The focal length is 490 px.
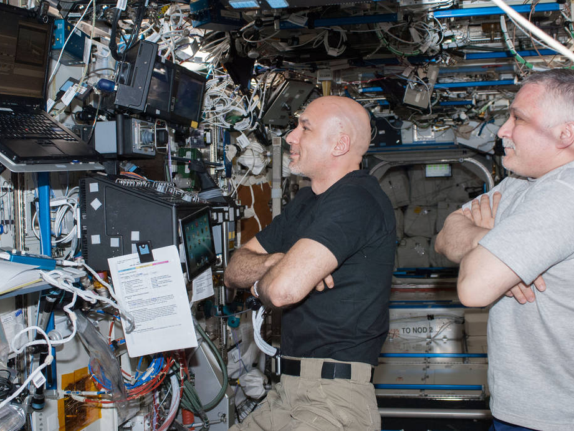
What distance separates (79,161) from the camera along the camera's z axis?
7.87ft

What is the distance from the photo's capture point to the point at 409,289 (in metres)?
7.42

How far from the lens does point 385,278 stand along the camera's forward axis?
2041mm

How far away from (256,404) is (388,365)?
7.13 ft

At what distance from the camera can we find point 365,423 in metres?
1.99

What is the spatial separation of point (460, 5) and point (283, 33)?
1260mm

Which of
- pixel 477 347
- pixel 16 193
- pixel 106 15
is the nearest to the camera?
pixel 16 193

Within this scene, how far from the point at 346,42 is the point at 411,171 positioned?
4873 millimetres

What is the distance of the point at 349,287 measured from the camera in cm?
199

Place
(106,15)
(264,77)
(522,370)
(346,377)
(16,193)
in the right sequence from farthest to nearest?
(264,77) → (106,15) → (16,193) → (346,377) → (522,370)

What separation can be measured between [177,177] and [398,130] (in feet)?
12.3

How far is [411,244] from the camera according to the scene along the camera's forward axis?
831 cm

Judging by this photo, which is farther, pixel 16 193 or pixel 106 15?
pixel 106 15

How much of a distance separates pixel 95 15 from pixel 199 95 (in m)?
0.81

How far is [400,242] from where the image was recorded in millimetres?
8327

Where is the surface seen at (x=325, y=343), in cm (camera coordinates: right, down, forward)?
(15, 52, 199)

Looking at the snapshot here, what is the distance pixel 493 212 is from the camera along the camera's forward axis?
1929 millimetres

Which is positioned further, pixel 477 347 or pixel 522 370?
pixel 477 347

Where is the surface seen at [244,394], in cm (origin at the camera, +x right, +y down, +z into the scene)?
(-40, 171, 470)

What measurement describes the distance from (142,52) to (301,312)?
176 cm

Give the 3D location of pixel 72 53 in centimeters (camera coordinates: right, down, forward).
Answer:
(-117, -89, 270)

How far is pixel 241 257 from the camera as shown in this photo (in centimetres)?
235

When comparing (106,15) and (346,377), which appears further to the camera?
(106,15)
